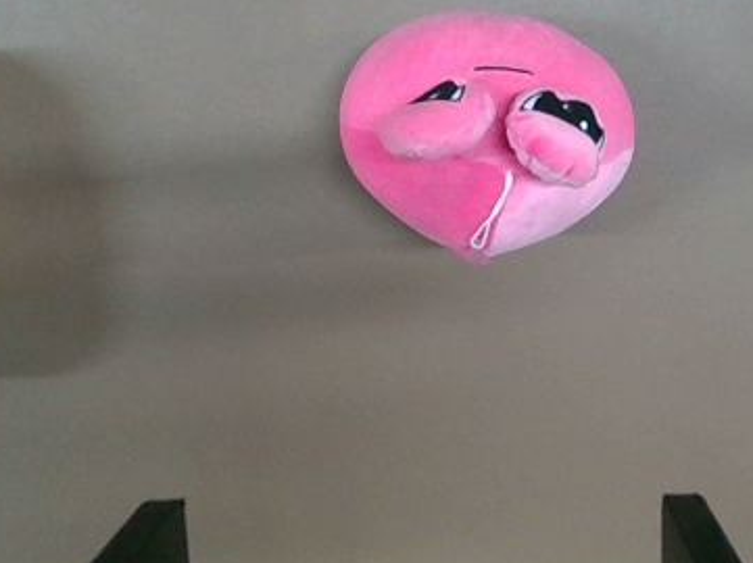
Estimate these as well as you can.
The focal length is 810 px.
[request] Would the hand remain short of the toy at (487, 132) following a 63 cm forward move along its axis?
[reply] no
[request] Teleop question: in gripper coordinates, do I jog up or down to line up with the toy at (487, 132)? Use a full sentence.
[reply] To aim directly at the toy at (487, 132), the end effector must shift, in its own frame, up.
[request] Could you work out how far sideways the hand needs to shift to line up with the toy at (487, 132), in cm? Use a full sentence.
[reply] Relative to the jaws, the side-to-side position of the toy at (487, 132) is 1.8 cm to the right.
